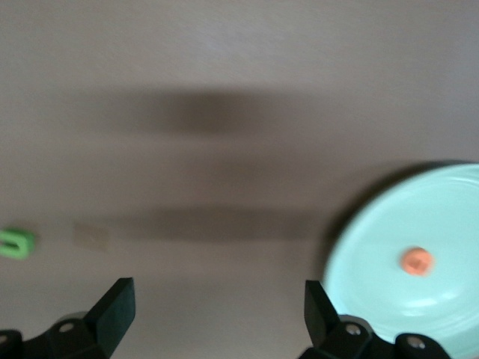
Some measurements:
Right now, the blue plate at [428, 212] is 18.7 centimeters from the gripper tips.
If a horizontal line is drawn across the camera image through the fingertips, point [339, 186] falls above it.
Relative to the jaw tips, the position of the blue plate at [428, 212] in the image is higher.
